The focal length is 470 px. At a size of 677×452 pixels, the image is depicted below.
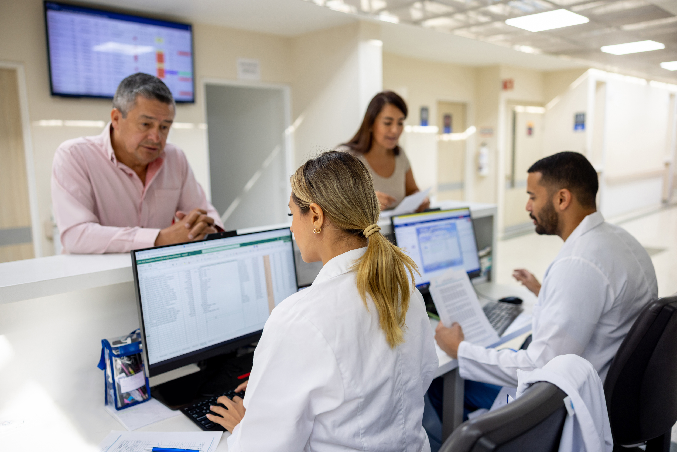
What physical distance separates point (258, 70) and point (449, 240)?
329 cm

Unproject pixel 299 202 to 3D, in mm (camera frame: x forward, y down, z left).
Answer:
(1025, -51, 86)

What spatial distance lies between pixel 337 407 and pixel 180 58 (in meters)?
3.90

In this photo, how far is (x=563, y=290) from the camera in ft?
4.71

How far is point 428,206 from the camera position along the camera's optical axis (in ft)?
7.58

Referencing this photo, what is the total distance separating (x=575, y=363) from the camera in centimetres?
88

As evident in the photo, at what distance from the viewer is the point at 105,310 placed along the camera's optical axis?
4.66 ft

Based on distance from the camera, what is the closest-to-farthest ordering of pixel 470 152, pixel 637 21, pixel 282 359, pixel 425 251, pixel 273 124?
pixel 282 359 < pixel 425 251 < pixel 637 21 < pixel 273 124 < pixel 470 152

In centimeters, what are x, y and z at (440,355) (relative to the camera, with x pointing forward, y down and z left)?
(159, 44, -35)

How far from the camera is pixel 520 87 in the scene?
734 cm

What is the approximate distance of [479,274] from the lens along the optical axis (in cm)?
235

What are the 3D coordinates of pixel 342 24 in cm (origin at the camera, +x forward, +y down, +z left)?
(444, -192, -4)

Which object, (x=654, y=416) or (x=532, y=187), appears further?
(x=532, y=187)

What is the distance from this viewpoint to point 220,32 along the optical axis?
4395 mm

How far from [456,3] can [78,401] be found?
2518mm

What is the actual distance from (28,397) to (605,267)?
5.64ft

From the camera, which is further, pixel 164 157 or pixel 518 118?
pixel 518 118

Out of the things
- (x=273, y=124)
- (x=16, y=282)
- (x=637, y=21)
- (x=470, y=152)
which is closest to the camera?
(x=16, y=282)

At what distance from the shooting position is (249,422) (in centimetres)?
89

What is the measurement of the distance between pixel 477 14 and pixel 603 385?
2141 millimetres

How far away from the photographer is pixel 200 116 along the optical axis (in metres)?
4.34

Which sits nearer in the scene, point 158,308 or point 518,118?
point 158,308

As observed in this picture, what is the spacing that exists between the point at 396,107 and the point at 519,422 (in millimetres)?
2146
